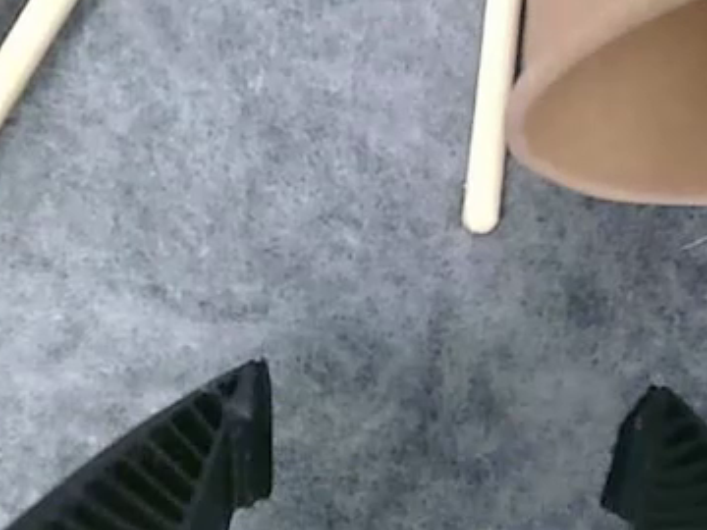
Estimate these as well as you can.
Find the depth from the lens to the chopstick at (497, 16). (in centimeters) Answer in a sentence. Relative to the camera, the chopstick at (497, 16) sits at a depth of 14.3 centimeters.
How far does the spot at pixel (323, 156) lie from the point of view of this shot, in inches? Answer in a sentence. The distance from the camera to the spot at pixel (323, 156) is 5.5 inches.
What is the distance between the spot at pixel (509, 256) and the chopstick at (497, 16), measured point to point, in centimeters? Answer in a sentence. The chopstick at (497, 16) lies at a distance from the spot at pixel (509, 256) of about 3.9 centimeters.
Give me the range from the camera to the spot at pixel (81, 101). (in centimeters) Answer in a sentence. The estimated depth of the spot at pixel (81, 101) from the camera is 13.8 centimeters.
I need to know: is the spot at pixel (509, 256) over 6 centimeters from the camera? Yes.
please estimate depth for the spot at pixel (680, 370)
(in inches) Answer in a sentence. The z-distance from the camera to the spot at pixel (680, 370) is 5.6 inches.
